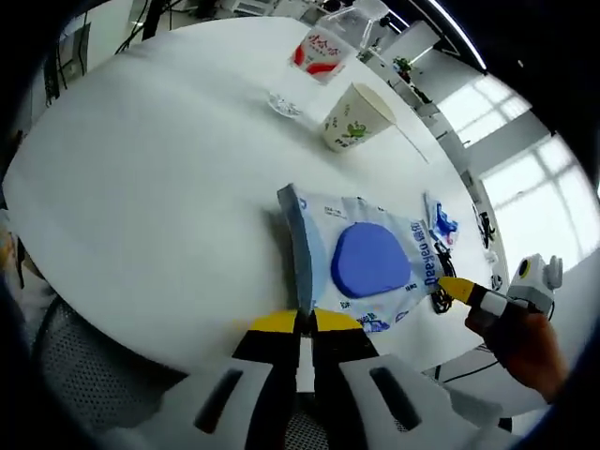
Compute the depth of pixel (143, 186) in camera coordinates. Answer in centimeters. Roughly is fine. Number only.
11
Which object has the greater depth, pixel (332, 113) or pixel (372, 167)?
pixel (372, 167)
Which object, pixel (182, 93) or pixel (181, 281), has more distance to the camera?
pixel (182, 93)
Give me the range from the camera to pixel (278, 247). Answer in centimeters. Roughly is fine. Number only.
15
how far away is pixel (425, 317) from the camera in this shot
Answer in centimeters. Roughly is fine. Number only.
24
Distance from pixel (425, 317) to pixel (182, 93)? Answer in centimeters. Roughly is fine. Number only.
43
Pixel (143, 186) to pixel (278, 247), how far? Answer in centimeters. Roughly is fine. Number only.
12
